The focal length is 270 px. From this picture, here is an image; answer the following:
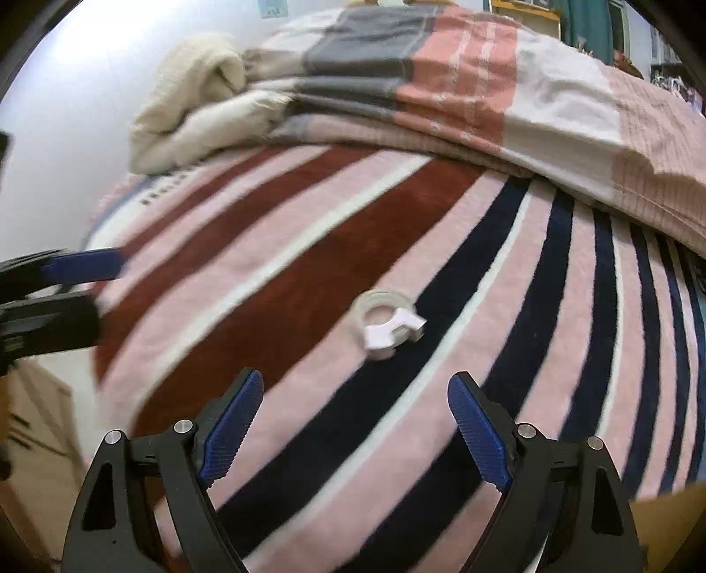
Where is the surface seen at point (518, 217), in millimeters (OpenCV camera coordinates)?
(181, -91, 245)

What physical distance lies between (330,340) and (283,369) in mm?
36

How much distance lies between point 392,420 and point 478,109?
0.36m

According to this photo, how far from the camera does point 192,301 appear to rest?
0.696 ft

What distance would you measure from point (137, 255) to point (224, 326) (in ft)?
0.73

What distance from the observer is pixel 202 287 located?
0.22 metres

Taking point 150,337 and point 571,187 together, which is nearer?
point 150,337

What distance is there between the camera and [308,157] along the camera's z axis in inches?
14.21

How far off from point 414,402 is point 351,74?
0.45 metres

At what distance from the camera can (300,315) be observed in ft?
0.63

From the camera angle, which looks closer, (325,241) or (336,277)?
(336,277)

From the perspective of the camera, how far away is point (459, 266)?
8.14 inches

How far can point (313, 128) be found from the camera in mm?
372

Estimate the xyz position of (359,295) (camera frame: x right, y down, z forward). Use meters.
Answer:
(0.006, -0.004, 0.197)

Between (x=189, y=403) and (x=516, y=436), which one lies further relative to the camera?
(x=189, y=403)

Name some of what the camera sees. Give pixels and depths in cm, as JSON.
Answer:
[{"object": "striped blanket", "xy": [274, 308], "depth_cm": 19.8}, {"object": "white plastic dispenser clip", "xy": [388, 321], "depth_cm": 16.6}]

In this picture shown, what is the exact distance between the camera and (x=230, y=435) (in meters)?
0.08

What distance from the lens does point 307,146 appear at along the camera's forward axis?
0.39m
